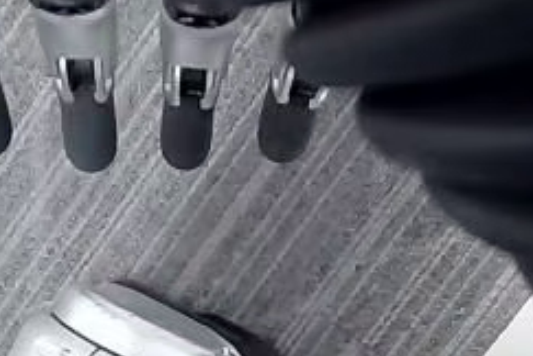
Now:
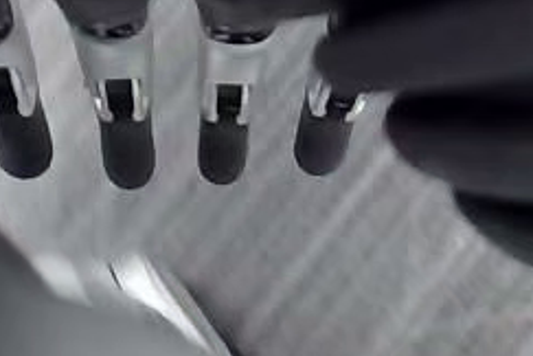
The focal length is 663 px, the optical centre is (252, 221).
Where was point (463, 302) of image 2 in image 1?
[432, 293]
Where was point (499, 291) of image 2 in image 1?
[472, 284]
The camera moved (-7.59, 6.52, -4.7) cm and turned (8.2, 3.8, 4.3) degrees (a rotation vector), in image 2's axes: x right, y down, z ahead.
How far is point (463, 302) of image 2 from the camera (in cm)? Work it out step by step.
Same point in image 1: (432, 293)
Lens distortion: small
Corrected for the turn = (432, 293) rotated by (-8.2, -3.8, -4.3) degrees = (398, 377)
Shift in y = 377 - 302 = 75 px
Pixels from centre = 377 - 221 = 156 px
Depth = (focal length * move down - pixels from centre * move ahead) / shift = (663 * 6.52 - 156 * (-4.7)) / 75 = (4322.76 - (-733.2)) / 75 = 5055.96 / 75 = 67.4 cm
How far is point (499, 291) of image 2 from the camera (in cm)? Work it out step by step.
Same point in image 1: (472, 284)
Lens distortion: small
Corrected for the turn = (472, 284) rotated by (-8.2, -3.8, -4.3) degrees = (436, 364)
Shift in y = 364 - 291 = 73 px
Pixels from centre = 364 - 221 = 143 px
Depth = (focal length * move down - pixels from centre * move ahead) / shift = (663 * 6.52 - 143 * (-4.7)) / 73 = (4322.76 - (-672.1)) / 73 = 4994.86 / 73 = 68.4 cm
